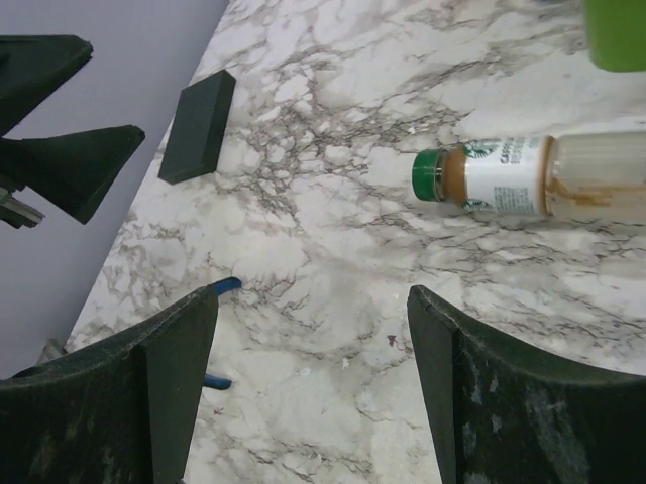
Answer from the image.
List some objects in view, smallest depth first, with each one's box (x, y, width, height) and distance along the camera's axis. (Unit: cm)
- bottle with green cap: [412, 132, 234, 90], 23.5 cm
- blue plastic object: [203, 277, 39, 113], 43.5 cm
- black rectangular box: [158, 71, 77, 114], 54.6 cm

